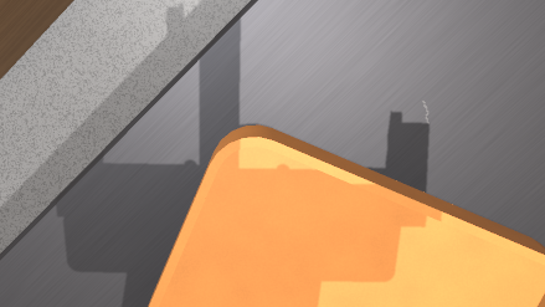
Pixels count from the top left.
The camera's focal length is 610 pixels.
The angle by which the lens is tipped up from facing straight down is 15 deg.
